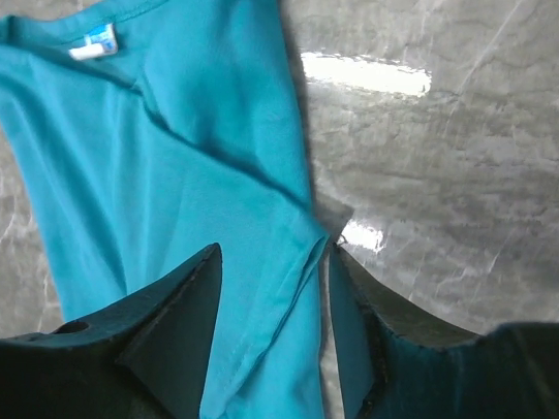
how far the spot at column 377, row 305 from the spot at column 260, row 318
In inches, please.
5.2 in
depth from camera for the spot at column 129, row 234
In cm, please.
23.5 cm
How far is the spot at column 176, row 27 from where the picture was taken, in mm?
172 mm
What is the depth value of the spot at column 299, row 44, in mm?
174 mm
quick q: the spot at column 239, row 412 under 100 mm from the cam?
Nope
